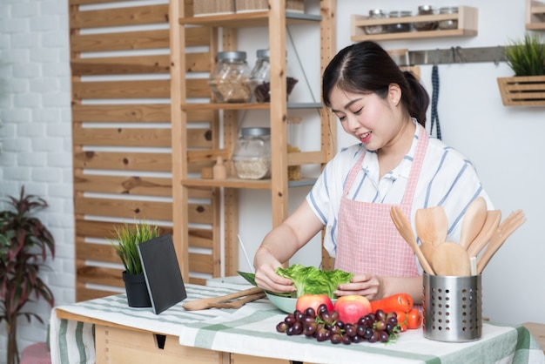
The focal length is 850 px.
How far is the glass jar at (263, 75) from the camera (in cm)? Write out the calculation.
Opposite edges: (267, 49), (267, 102)
Actual size: about 23.3 cm
Size in pixels = 102 - 49 = 53 px
Distance from the camera = focal length * actual size / size in pixels = 850 * 23.3 / 53 = 373.7 cm
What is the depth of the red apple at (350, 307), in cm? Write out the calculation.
Opposite edges: (333, 309), (371, 309)
Actual size: about 9.1 cm
Size in pixels = 371 - 333 = 38 px
Distance from the camera = focal length * actual size / size in pixels = 850 * 9.1 / 38 = 203.6 cm
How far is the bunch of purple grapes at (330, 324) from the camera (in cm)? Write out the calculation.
Opposite edges: (281, 321), (399, 332)
Actual size: about 27.7 cm
Size in pixels = sqrt((399 - 281)^2 + (332 - 321)^2) = 119 px
Distance from the camera = focal length * actual size / size in pixels = 850 * 27.7 / 119 = 197.9 cm
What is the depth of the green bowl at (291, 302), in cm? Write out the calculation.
Opposite edges: (265, 295), (335, 301)
Actual size: about 18.7 cm
Size in pixels = sqrt((335 - 265)^2 + (301 - 295)^2) = 70 px
Distance from the camera = focal length * actual size / size in pixels = 850 * 18.7 / 70 = 227.1 cm
